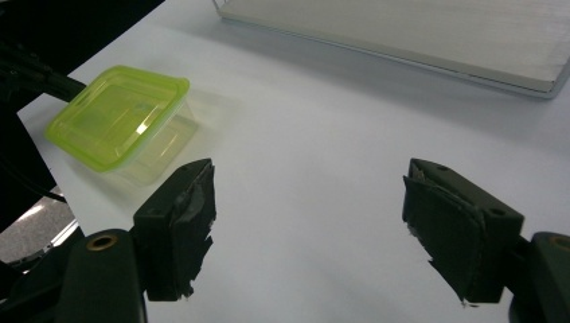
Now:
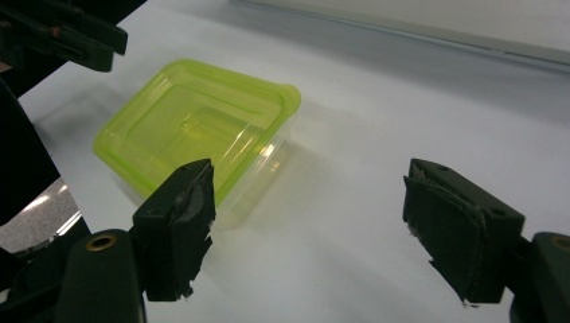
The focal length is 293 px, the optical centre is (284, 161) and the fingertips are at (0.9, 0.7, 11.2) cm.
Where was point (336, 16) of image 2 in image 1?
[321, 38]
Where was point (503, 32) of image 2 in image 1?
[469, 58]
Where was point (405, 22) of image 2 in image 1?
[383, 45]
